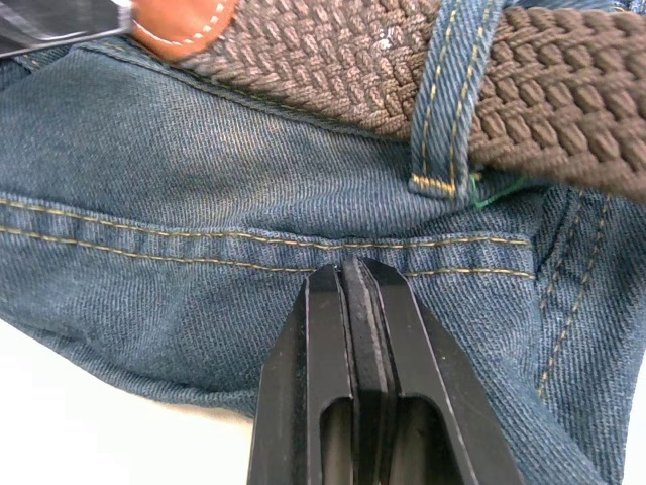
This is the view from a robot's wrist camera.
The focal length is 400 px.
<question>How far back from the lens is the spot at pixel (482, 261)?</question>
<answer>approximately 0.090 m</answer>
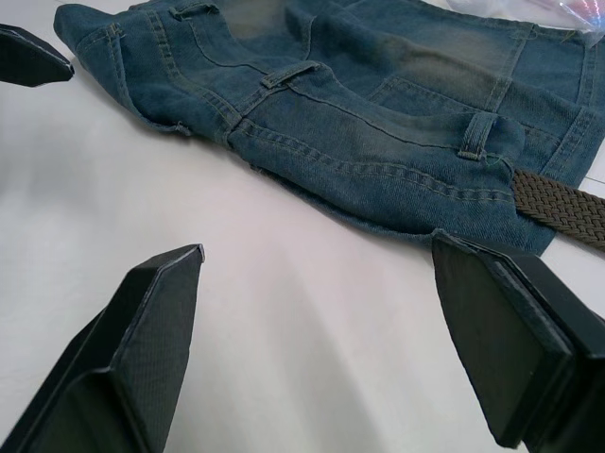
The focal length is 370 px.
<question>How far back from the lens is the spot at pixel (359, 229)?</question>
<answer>approximately 0.232 m</answer>
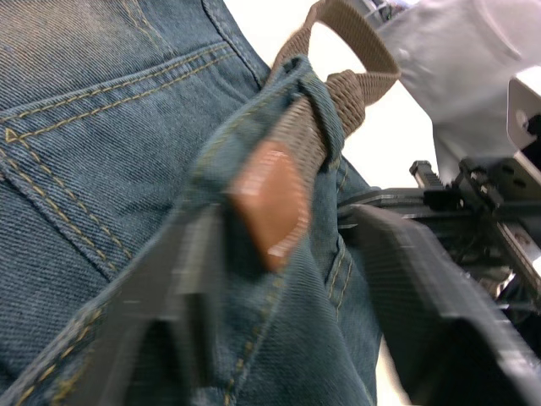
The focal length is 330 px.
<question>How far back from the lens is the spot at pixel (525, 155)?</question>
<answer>approximately 0.136 m</answer>
